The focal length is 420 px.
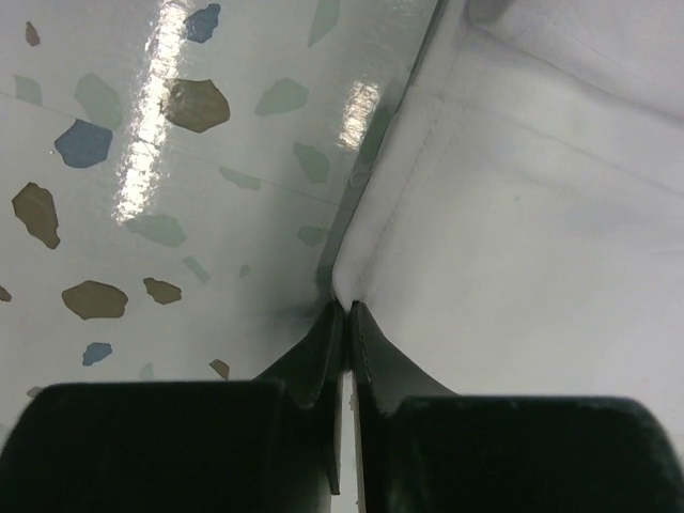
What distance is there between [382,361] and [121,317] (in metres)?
0.10

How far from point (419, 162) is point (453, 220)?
0.078 ft

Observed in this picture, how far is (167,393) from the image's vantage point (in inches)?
1.32

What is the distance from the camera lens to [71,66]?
0.11m

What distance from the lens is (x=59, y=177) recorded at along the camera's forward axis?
0.387ft

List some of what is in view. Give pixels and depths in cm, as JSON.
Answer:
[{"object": "hem", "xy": [402, 198], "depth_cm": 13.7}]

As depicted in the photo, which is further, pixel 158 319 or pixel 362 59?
pixel 158 319

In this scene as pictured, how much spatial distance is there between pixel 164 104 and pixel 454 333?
0.12 meters

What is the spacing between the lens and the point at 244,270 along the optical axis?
5.50 inches

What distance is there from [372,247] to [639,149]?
10.0cm

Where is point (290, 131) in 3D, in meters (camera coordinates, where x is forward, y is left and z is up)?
(0.125, 0.018, 0.039)

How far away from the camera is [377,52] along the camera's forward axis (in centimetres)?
12.0

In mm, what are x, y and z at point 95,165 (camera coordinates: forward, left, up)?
(118, 73, 28)

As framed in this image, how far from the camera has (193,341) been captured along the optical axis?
147 mm

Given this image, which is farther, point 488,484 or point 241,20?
point 241,20

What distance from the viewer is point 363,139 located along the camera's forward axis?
129 mm

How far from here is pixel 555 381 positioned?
0.18m

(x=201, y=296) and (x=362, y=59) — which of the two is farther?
(x=201, y=296)
